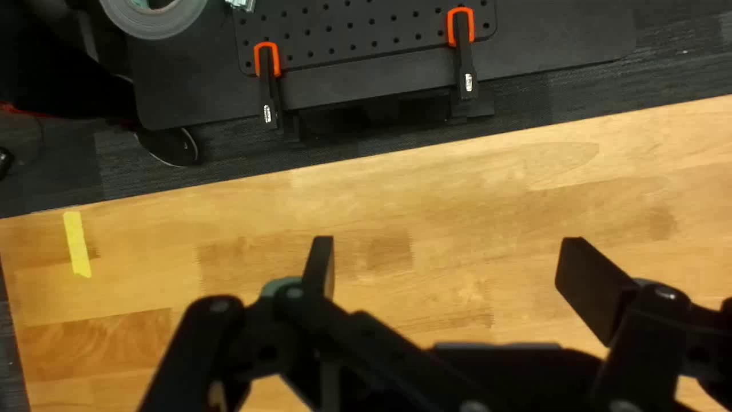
Looking at this photo, what's the depth of the spot at x=247, y=24? In centimetres, please. Digits only.
Answer:
53.1
Camera distance of the spot at x=31, y=236? In centimetres, please. Digits only.
Answer:
56.1
Along the viewing direction, how far away is the spot at x=422, y=301? In centimetres, please. Digits only.
Answer:
50.2
depth from camera for the spot at x=412, y=18
In centimetres, please. Digits only.
Answer:
50.4
Which of the spot at x=644, y=174 and the spot at x=671, y=327 is at the front, depth-wise?
Answer:
spot at x=671, y=327
Give me the depth of the spot at x=70, y=144. In centimetres, please. Digits only.
Answer:
137.0
